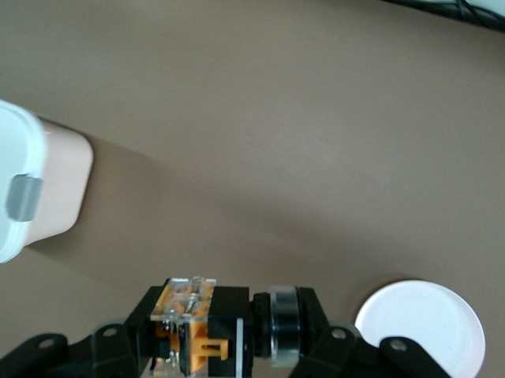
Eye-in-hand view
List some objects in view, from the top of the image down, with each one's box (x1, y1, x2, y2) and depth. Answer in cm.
white plastic container: [0, 100, 93, 263]; 43.5 cm
white round lid: [0, 100, 46, 263]; 41.8 cm
white round lid: [355, 280, 485, 378]; 47.5 cm

